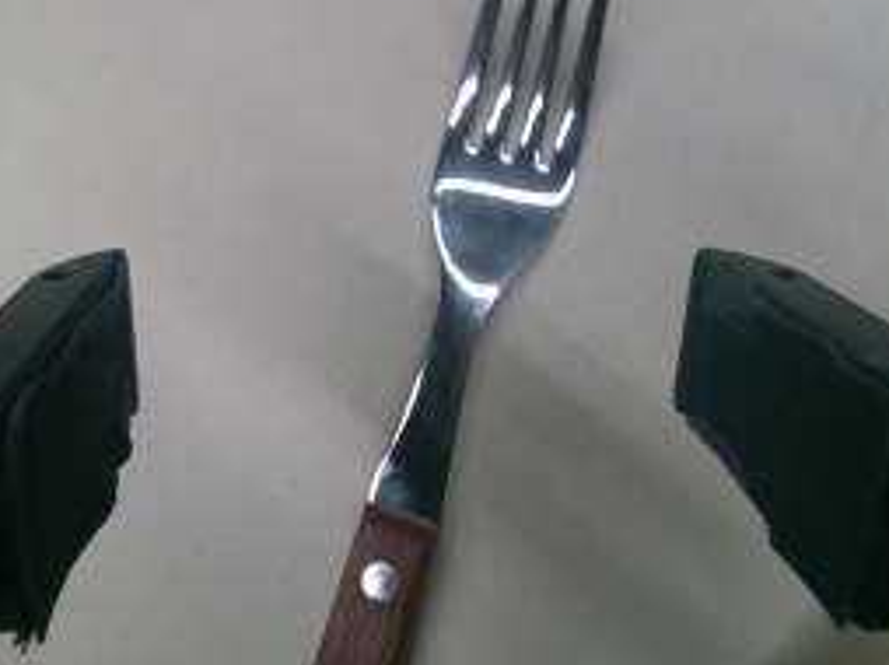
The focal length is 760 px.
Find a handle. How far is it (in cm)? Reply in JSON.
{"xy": [379, 596], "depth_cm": 13.6}
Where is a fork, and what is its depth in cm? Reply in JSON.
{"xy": [505, 180], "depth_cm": 14.4}
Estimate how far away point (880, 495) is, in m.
0.067
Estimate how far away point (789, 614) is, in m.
0.123
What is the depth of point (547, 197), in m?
0.142
